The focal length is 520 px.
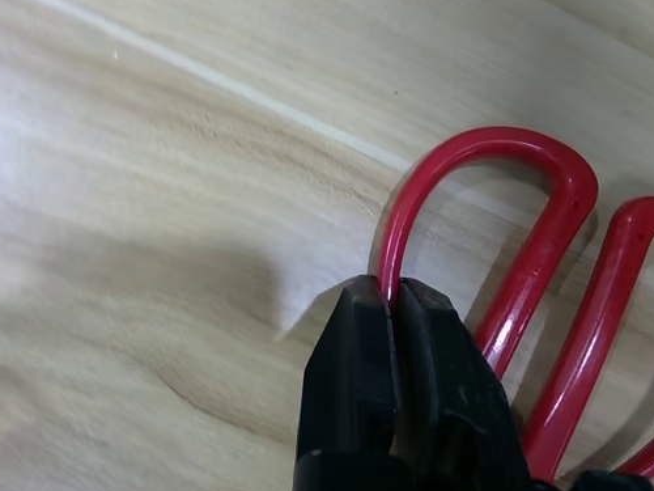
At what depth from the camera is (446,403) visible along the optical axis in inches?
2.98

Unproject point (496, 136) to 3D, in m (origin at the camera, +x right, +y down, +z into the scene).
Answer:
(0.041, -0.026, 0.124)

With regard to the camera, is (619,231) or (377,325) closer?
(377,325)

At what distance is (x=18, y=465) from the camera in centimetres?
10.9

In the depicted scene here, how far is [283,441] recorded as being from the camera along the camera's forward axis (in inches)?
4.44

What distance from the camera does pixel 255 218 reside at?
0.403 ft

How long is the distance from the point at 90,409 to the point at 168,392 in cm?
1.6

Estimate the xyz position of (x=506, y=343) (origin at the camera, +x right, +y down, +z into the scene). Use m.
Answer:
(0.040, 0.022, 0.112)

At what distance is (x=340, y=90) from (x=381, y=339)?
69 millimetres

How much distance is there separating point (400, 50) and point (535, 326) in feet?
0.26

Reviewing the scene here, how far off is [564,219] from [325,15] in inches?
3.11

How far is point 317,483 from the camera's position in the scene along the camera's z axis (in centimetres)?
5.9

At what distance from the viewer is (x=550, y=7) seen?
141 millimetres

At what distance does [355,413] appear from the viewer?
7.4 centimetres

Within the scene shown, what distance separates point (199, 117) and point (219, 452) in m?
0.08

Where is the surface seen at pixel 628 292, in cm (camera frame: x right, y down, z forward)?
(6.9, 1.1, 11.4)

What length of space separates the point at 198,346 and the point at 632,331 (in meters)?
0.11

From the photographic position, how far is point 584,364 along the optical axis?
109 millimetres

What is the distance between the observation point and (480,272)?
0.12 m
